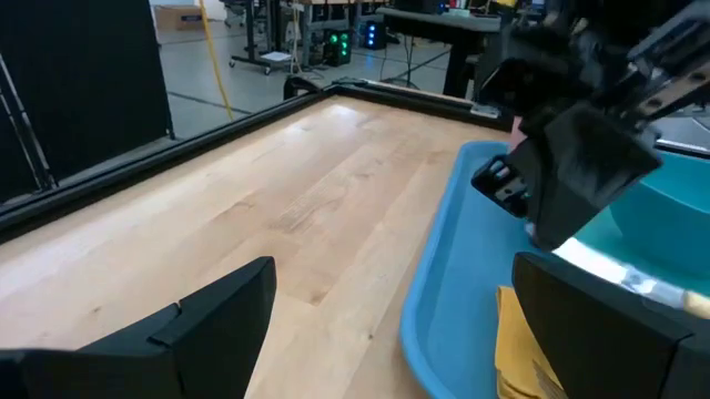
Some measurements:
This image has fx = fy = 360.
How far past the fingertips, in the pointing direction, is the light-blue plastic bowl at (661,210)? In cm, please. 17.2 cm ahead.
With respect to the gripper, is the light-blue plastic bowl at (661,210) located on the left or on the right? Hmm, right.
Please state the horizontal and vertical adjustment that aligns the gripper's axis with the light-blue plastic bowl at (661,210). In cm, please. Move 23.4 cm right and 4.7 cm down.
